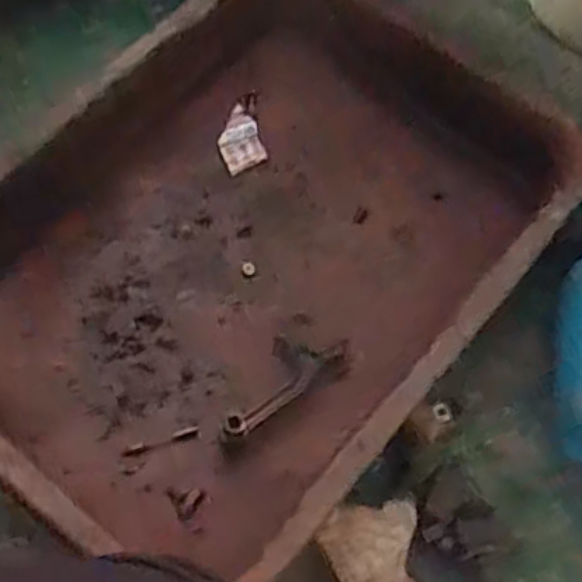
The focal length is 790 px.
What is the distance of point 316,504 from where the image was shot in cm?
62.6

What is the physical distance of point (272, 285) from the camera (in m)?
0.835

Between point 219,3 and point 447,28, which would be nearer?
point 219,3

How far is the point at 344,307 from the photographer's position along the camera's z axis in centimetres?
82.3

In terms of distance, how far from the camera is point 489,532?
28.57 inches

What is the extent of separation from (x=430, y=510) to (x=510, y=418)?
129 mm

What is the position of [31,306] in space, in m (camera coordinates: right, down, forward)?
(-0.254, 0.015, 0.758)

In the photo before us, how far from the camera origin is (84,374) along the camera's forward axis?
750 mm

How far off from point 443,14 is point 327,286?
0.436 meters

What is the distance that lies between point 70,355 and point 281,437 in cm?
21.9

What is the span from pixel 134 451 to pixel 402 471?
0.813 feet

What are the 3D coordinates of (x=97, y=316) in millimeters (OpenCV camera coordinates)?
(-194, 25, 778)

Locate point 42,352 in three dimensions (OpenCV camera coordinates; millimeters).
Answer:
(-239, 59, 744)

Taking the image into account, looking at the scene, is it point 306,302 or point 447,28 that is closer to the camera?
point 306,302

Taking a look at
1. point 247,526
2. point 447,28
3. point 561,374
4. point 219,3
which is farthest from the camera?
point 447,28

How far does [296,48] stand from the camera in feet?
3.032

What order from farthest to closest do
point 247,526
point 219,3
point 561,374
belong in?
point 219,3, point 561,374, point 247,526

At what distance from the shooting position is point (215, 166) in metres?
0.873

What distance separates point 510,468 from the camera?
0.766 meters

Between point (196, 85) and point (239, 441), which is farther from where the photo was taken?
point (196, 85)

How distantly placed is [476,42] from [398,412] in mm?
585

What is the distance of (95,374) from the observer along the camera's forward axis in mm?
754

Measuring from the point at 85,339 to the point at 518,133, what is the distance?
50.6 cm
